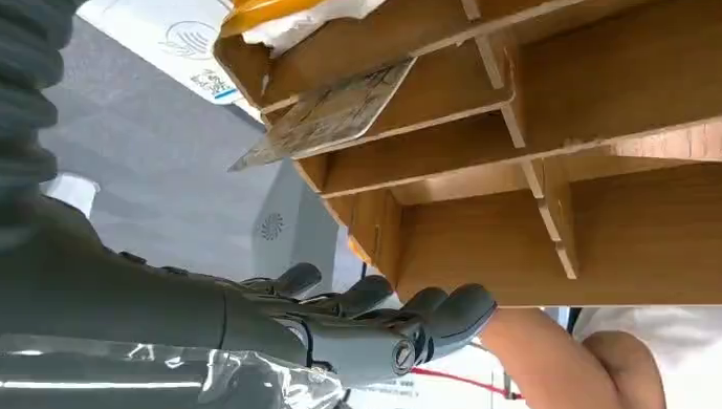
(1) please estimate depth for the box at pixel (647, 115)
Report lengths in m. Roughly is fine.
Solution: Estimated at 0.14 meters.
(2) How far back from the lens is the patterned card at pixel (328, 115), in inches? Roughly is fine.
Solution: Somewhere near 6 inches.
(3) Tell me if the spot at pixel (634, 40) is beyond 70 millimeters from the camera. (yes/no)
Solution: yes
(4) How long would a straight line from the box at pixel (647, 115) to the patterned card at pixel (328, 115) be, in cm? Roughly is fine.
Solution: Roughly 10 centimeters in a straight line.
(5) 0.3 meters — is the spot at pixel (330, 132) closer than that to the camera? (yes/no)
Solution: yes
